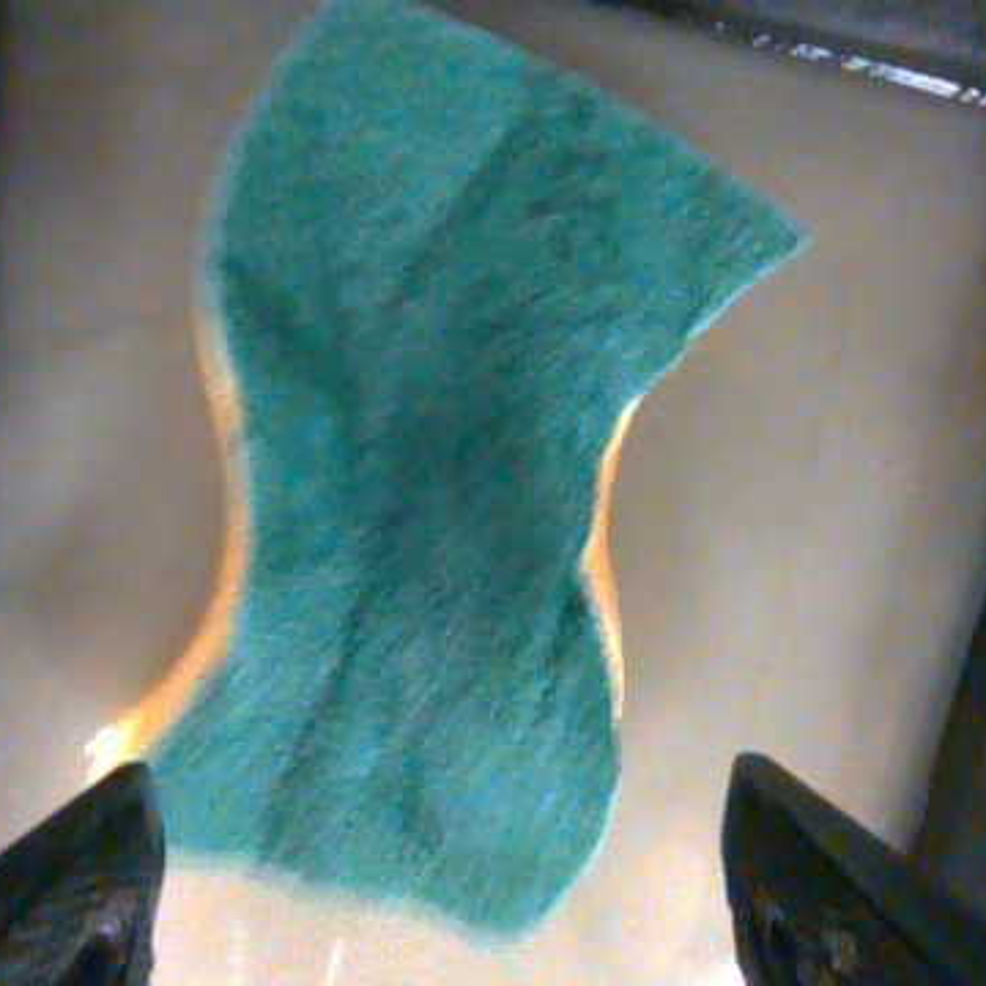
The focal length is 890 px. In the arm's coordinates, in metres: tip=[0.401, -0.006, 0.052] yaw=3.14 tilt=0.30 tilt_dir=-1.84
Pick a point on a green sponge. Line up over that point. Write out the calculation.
Green sponge: at (480, 250)
Where the gripper would land: (425, 705)
Gap right in the picture ~ 0.007 m
Gap up in the picture ~ 0.061 m
Picture right, in the arm's axes = (cos(yaw), sin(yaw)) = (cos(3.14), sin(3.14)) = (-1.000, 0.002)
Picture up, in the arm's axes = (-sin(yaw), cos(yaw)) = (-0.002, -1.000)
Move = gap right * picture right + gap up * picture up = 0.007 * (-1.000, 0.002) + 0.061 * (-0.002, -1.000) = (-0.007, -0.061) m
Goal = tip + move = (0.401, -0.006) + (-0.007, -0.061) = (0.394, -0.067) m
Length of the move = sqrt((-0.007)**2 + (-0.061)**2) = 0.061 m
Lined up before the move (within 0.02 m)? 0.061 >= 0.02, so no
